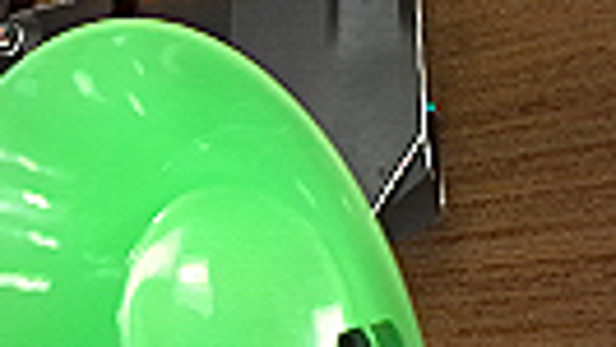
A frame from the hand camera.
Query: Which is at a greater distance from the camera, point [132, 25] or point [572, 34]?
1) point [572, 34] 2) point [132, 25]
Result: 1
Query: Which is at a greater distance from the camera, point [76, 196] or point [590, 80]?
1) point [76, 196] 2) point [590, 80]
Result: 2
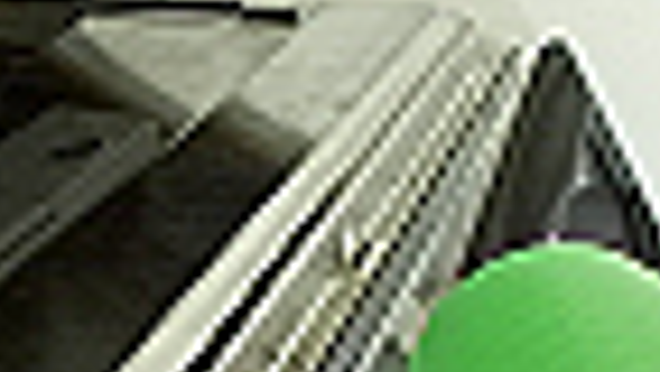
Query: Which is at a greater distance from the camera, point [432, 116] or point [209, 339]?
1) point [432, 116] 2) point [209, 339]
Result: 1
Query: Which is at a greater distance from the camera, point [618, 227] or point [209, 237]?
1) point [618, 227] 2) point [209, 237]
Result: 1
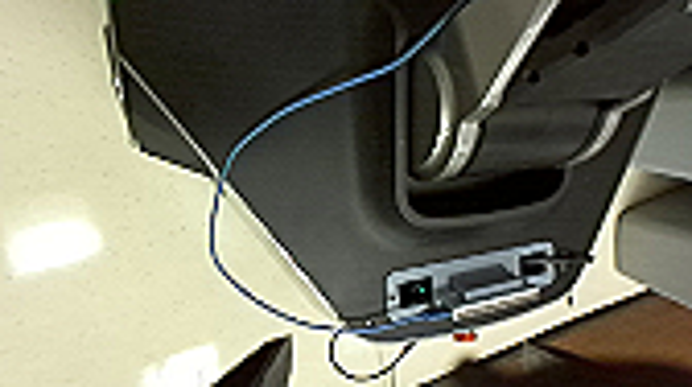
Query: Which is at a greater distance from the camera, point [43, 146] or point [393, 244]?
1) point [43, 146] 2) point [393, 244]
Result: 1
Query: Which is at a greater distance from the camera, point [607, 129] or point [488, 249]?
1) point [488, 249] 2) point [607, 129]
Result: 1
